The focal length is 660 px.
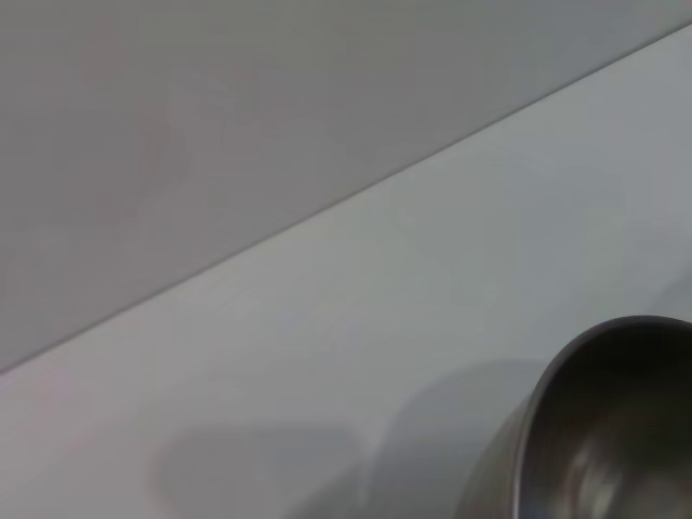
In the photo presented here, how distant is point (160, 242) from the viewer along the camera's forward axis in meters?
0.393

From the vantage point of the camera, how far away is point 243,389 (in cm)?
38.3

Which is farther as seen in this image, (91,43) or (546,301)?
(546,301)

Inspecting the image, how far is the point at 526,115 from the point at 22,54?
0.387 meters

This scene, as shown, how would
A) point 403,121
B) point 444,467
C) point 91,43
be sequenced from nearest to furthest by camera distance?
point 91,43
point 444,467
point 403,121

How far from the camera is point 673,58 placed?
57.8cm

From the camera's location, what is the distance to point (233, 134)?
0.363 m

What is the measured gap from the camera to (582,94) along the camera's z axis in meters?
0.548

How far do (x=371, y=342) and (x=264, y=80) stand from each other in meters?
0.166

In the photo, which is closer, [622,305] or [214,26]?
[214,26]

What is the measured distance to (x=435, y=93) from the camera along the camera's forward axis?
447 mm

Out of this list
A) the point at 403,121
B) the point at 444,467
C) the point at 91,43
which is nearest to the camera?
the point at 91,43

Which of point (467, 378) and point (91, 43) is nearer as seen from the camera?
point (91, 43)

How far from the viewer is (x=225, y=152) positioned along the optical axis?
370 millimetres

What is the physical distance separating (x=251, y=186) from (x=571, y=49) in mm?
285

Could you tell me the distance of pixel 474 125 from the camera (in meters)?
0.510

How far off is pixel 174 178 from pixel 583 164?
12.04 inches

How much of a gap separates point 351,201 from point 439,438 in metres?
0.186

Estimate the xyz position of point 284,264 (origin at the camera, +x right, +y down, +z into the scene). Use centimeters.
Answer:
(-3.6, 0.1, 44.1)

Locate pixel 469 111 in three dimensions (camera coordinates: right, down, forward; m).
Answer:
(0.097, -0.112, 0.490)

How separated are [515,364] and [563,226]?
12.1cm

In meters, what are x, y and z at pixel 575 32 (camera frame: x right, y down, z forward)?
(0.179, -0.173, 0.502)

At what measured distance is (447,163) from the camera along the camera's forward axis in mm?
500
